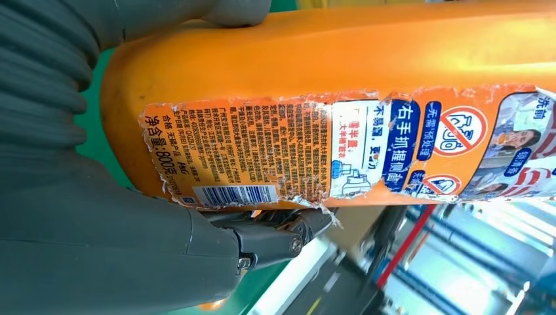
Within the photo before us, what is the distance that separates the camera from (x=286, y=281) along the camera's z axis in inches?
30.32

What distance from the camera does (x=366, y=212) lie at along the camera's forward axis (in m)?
0.772

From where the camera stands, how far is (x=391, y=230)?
73.2 centimetres
